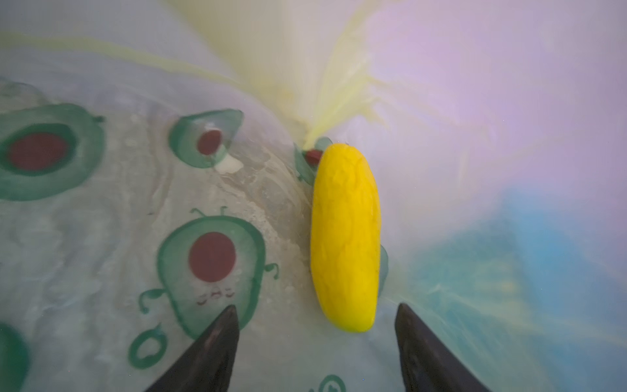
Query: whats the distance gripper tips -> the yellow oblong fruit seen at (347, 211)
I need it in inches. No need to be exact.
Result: 2 inches
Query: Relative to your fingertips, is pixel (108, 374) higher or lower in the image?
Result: lower
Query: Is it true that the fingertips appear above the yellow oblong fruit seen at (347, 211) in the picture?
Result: no
